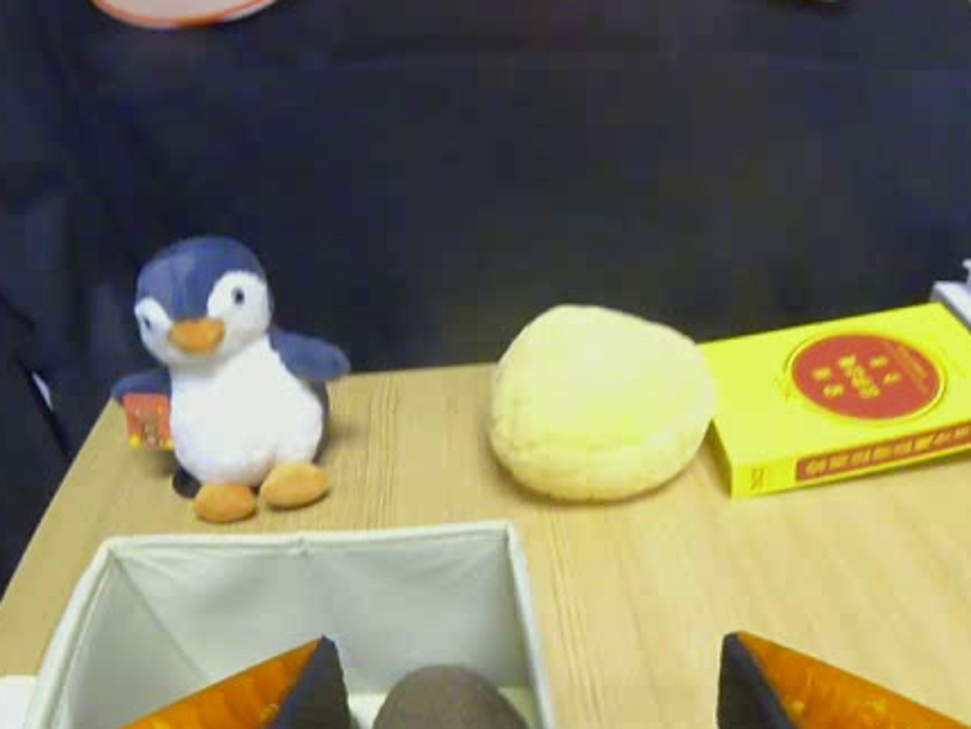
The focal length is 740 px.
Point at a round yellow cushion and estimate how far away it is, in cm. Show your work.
Location: (598, 422)
Edges: (493, 378), (702, 437)
Span in pixels = sqrt((702 - 493)^2 + (437 - 378)^2) = 217 px
Real span ≈ 15.9 cm
Depth = focal length * real span / span in pixels = 740 * 15.9 / 217 = 54.2 cm
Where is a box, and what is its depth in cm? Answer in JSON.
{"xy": [198, 603], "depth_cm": 30.6}
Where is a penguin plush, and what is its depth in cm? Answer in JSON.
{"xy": [247, 372], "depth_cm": 51.1}
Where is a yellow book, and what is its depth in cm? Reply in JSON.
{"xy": [861, 395], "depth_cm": 57.0}
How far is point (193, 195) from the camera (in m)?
0.714
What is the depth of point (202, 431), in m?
0.506
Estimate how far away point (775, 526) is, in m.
0.521
